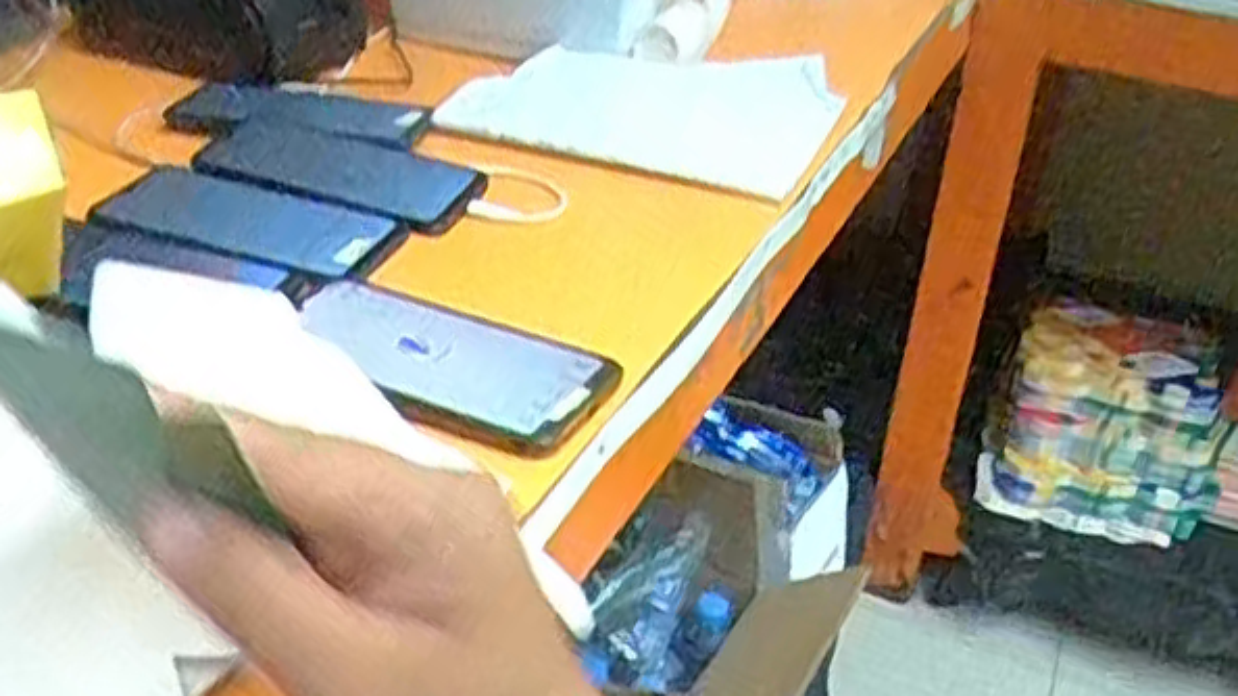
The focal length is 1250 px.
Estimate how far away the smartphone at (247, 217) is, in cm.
69.4
